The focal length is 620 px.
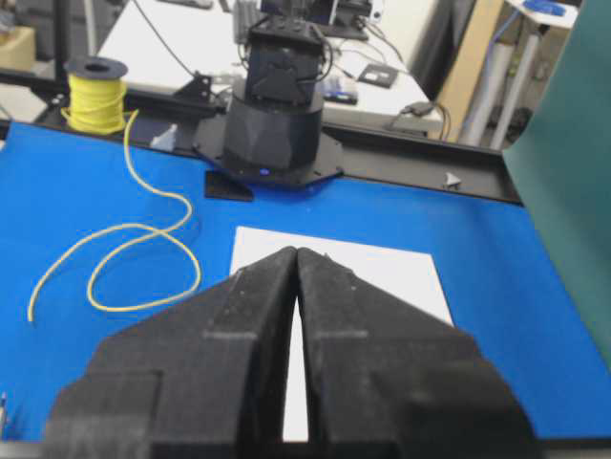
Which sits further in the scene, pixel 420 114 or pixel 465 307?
pixel 420 114

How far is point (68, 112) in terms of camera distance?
0.80m

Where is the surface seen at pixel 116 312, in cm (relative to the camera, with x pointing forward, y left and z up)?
(50.1, 14.9, -5.9)

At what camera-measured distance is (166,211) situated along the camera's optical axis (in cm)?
64.1

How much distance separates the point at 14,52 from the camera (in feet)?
8.43

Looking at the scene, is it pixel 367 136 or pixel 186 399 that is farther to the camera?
pixel 367 136

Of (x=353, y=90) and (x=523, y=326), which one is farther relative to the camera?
(x=353, y=90)

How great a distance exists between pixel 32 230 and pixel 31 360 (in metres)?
0.18

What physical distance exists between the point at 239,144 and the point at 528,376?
37.8 centimetres

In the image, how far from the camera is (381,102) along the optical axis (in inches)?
43.54

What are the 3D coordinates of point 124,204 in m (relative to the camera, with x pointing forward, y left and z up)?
(0.645, 0.184, 0.036)

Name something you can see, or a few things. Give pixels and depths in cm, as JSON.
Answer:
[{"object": "yellow spool", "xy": [96, 90], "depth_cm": 72.8}, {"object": "solder", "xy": [115, 247], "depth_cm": 57.9}]

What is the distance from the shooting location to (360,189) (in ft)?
2.51

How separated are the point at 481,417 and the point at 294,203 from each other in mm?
649

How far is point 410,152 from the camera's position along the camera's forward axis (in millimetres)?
883

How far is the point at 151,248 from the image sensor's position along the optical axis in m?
0.58

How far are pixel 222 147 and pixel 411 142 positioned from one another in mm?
298

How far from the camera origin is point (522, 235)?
71.6cm
